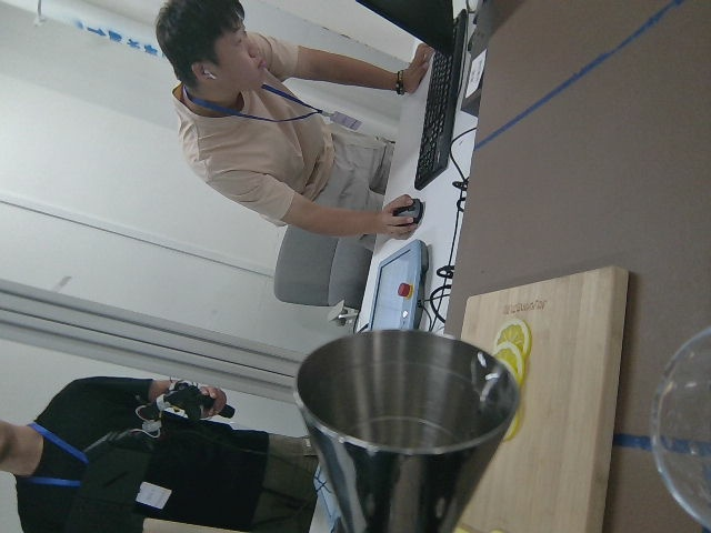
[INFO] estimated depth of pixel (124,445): 112 centimeters.
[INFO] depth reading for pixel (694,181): 41 centimeters.
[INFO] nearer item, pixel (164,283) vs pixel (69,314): Pixel (69,314).
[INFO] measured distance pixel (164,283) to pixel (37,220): 62 centimeters.
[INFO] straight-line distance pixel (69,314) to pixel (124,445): 68 centimeters.
